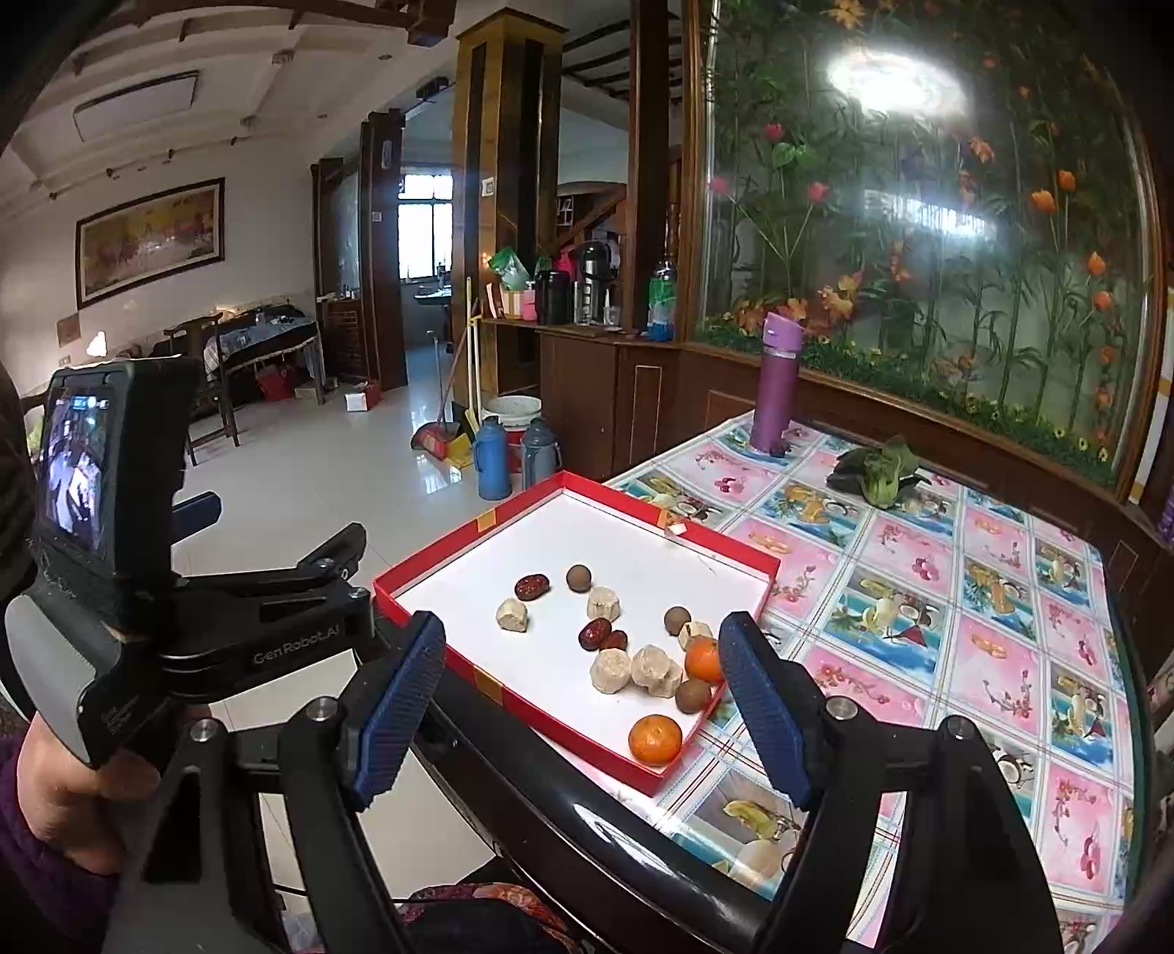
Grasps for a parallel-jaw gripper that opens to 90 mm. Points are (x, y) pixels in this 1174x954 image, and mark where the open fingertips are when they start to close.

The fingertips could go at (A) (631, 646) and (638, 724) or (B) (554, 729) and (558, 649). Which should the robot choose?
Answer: A

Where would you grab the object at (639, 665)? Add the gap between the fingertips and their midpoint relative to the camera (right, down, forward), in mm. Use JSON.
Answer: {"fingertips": [[574, 658], [682, 696]], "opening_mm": 82, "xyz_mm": [32, 126, 295]}

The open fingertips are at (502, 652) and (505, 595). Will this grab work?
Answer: Yes

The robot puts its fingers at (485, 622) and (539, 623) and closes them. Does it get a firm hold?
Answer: Yes

